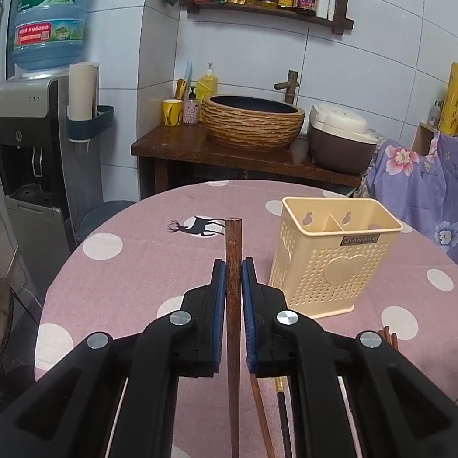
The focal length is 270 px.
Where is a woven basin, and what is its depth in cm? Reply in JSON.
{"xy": [253, 119], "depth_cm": 80.7}
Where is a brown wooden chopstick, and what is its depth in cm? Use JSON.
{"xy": [233, 246], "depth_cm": 12.8}
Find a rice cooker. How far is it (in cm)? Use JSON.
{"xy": [342, 141], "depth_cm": 75.4}
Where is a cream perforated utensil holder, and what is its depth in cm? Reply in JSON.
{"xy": [334, 255], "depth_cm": 26.5}
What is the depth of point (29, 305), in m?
0.88
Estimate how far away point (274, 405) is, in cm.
21.9
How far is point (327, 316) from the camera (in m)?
0.33
